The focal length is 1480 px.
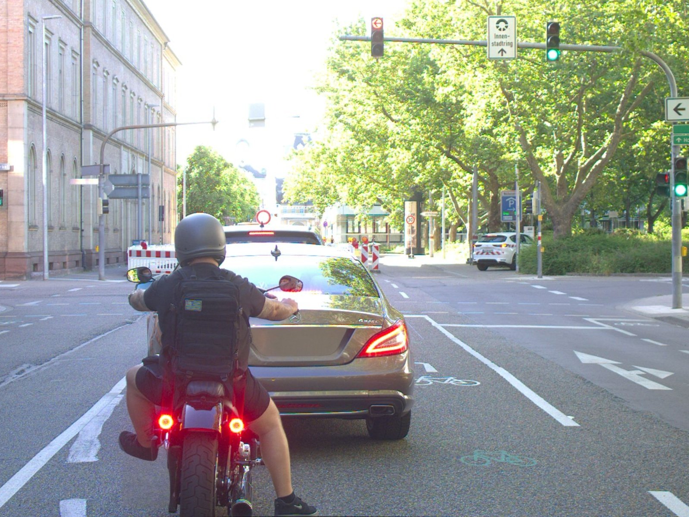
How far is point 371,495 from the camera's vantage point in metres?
8.71

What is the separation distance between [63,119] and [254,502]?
47.1 meters

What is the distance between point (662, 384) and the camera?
612 inches

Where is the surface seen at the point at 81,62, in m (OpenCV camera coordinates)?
(-10.18, -7.53, 56.94)

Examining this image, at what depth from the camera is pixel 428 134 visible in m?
73.3

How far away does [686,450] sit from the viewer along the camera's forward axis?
10634mm

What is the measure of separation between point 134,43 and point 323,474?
63.5 meters

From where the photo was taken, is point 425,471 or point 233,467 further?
point 425,471

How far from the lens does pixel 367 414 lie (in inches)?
381

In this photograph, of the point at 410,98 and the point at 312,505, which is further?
the point at 410,98

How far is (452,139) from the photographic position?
71.8 meters

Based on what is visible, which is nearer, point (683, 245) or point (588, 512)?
point (588, 512)

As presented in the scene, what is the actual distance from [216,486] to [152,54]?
74371mm

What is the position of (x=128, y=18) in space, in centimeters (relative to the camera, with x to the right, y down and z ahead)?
(-1020, -1126, 6954)

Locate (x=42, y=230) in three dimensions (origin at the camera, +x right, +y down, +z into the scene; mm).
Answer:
(-10042, -916, 48862)

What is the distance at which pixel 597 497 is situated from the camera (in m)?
8.71

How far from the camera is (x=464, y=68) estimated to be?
58306 mm

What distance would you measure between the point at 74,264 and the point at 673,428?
44891mm

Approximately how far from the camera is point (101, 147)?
60.5m

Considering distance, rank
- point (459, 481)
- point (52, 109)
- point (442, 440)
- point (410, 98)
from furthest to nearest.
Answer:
point (410, 98) → point (52, 109) → point (442, 440) → point (459, 481)

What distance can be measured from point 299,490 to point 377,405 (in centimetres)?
110

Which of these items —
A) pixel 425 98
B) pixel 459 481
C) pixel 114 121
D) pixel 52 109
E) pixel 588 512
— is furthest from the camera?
pixel 425 98

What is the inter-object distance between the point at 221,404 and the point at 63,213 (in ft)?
157
